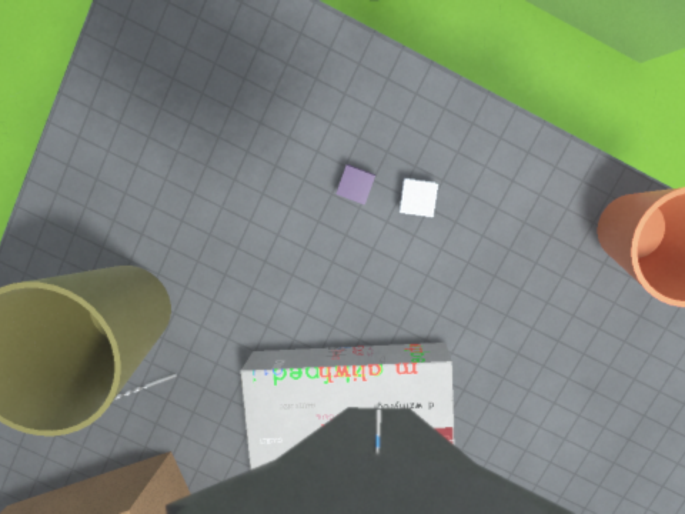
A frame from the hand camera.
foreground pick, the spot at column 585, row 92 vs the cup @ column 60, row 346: The cup @ column 60, row 346.
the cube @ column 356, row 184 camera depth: 35.6 centimeters.
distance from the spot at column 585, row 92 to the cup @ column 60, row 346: 92.4 centimeters.
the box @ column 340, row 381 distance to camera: 36.2 centimeters.
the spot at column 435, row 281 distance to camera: 38.3 centimeters.
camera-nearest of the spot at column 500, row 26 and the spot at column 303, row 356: The spot at column 303, row 356.
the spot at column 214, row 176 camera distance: 38.1 centimeters.
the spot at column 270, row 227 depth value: 38.5 centimeters.
